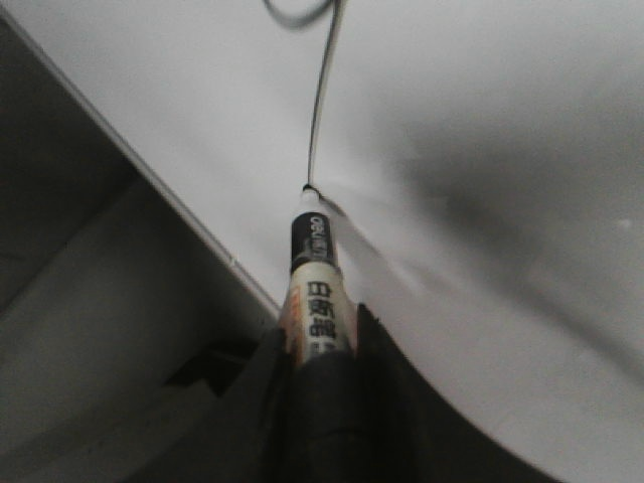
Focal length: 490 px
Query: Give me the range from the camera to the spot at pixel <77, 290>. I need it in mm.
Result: 1179 mm.
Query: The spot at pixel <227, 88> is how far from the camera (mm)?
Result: The depth is 203 mm.
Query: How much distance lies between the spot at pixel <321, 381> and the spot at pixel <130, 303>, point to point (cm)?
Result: I'd say 114.0 cm.
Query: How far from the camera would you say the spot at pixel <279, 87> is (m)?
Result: About 0.175 m from the camera.
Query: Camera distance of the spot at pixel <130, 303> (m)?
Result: It's roughly 1.134 m from the lens.
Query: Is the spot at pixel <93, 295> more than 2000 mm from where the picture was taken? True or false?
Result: False
